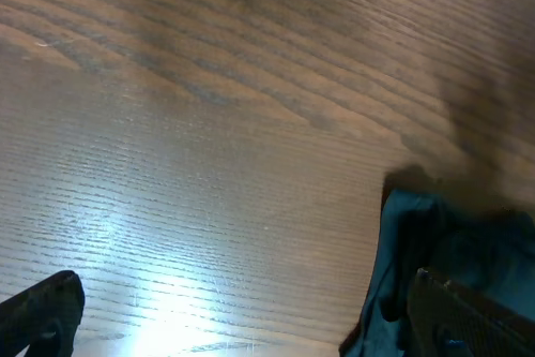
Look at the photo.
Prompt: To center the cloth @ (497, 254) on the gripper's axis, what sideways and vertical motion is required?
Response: Right: 8.0 inches, then down: 4.5 inches.

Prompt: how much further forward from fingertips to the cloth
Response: 5.8 inches.

